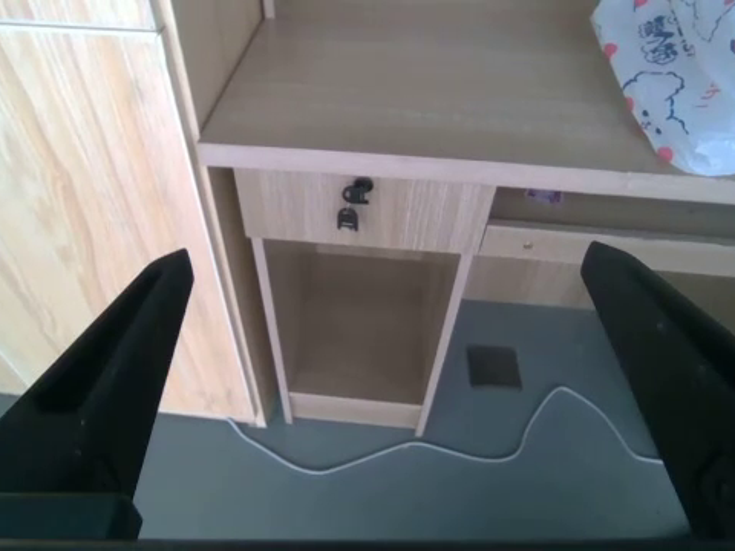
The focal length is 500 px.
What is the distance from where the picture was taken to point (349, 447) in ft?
2.984

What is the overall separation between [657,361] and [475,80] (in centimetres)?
52.4

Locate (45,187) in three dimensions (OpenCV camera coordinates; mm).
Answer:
(-335, -91, 508)

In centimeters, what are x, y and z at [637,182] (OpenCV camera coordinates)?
(24.3, -8.4, 47.7)

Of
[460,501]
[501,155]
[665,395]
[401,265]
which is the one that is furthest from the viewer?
[401,265]

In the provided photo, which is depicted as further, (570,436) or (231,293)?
(570,436)

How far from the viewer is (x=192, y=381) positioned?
774mm

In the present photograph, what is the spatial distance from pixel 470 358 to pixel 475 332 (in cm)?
6.5

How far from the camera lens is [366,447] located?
35.92 inches

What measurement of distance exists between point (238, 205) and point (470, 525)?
649 mm

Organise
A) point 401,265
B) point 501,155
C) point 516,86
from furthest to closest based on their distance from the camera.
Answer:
point 401,265 → point 516,86 → point 501,155

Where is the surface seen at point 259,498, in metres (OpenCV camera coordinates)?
(-0.184, 0.376, 0.840)

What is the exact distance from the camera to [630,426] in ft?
3.242

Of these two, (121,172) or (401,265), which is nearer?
(121,172)

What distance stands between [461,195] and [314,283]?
21.04 inches

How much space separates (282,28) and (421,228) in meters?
0.316

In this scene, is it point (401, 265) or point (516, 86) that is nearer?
point (516, 86)

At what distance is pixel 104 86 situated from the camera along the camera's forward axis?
16.68 inches

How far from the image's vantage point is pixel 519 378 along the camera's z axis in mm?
1026

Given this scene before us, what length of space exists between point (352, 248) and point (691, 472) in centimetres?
97.1

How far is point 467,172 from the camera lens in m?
0.475

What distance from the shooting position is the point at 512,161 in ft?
1.554

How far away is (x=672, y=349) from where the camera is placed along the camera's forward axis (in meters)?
0.099
